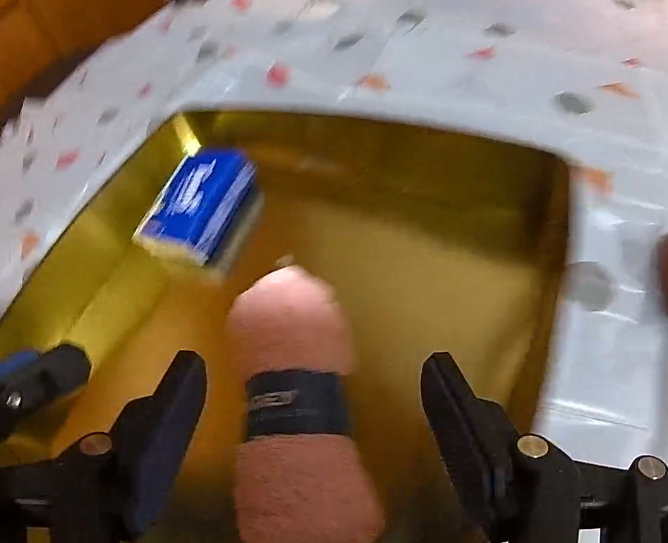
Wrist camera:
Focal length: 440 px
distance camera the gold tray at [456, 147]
216 millimeters

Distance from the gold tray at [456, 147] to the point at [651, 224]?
131 millimeters

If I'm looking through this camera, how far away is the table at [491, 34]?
364 millimeters

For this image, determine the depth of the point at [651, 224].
208 millimeters

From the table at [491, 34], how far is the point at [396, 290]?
306 millimeters

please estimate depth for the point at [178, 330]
240 millimeters

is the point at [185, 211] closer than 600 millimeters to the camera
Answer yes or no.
Yes

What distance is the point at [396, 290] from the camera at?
225 millimeters

